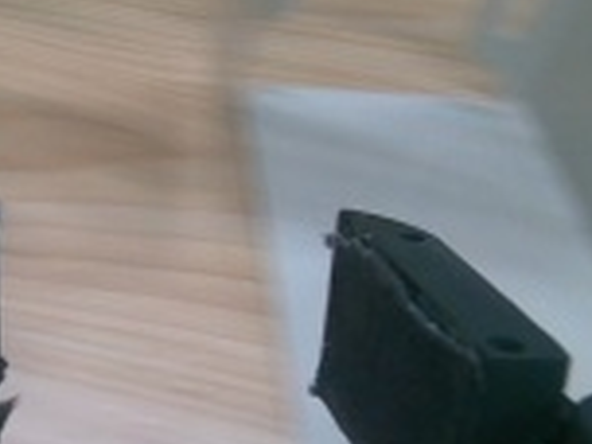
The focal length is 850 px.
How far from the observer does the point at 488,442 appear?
0.08 metres

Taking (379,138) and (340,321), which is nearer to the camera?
(340,321)

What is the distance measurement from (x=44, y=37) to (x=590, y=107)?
0.16m

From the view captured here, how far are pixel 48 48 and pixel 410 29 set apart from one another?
0.12m

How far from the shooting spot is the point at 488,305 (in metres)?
0.09

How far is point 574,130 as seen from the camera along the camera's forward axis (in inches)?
10.15

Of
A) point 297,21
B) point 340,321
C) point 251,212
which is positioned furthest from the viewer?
point 297,21

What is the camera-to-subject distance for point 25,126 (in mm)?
234

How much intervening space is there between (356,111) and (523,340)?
0.19 metres

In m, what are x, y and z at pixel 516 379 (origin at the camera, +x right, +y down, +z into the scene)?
(0.018, 0.013, 0.078)

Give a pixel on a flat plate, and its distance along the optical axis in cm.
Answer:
[481, 200], 24.8 cm

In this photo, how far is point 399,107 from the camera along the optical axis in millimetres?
272

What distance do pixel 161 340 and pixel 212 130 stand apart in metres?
0.08

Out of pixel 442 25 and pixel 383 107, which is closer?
pixel 383 107

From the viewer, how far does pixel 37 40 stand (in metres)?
0.26

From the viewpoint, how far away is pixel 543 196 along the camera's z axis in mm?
254

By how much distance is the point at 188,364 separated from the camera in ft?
0.62

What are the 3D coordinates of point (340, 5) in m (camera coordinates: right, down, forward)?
(0.014, -0.075, 0.309)
